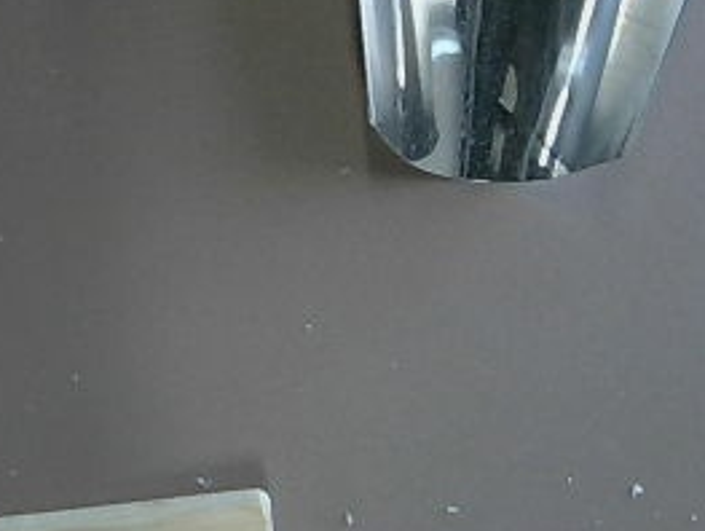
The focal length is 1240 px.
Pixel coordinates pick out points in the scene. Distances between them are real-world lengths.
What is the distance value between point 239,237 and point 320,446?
0.063 meters

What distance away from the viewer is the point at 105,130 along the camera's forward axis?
339 millimetres

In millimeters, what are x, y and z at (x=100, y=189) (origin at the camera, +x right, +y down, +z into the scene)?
(-70, -21, 340)

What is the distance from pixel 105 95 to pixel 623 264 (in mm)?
151

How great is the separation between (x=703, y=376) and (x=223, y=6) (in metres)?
0.168

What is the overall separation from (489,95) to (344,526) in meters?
0.126

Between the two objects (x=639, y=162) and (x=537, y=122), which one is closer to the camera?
(x=537, y=122)

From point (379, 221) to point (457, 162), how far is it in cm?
2.8

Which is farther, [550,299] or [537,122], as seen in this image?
[550,299]

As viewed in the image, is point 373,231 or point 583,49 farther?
point 373,231

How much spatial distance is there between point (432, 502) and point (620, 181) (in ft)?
0.339

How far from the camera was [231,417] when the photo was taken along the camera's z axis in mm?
349

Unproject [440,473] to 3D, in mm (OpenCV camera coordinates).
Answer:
(24, 58, 355)

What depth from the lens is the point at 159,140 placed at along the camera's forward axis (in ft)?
1.116

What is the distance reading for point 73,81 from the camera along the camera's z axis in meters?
0.337

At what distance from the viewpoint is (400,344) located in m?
0.351

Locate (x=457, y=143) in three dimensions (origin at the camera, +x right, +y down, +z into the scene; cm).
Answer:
(2.8, -3.3, 33.4)

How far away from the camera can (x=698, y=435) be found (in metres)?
0.359

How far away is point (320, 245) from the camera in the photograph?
0.347 meters

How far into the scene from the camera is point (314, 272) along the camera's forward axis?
347mm

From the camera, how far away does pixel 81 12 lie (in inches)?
13.19
